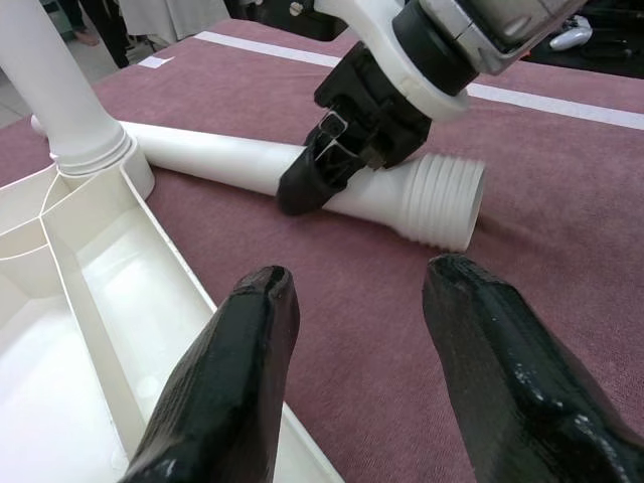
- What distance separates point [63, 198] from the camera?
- roughly 27 cm
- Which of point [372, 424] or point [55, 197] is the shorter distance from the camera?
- point [372, 424]
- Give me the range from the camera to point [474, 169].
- roughly 21 cm
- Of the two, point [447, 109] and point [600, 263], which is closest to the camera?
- point [447, 109]
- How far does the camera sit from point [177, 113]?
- roughly 41 cm
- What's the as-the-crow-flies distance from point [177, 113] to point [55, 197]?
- roughly 17 cm
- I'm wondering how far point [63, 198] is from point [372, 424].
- roughly 24 cm
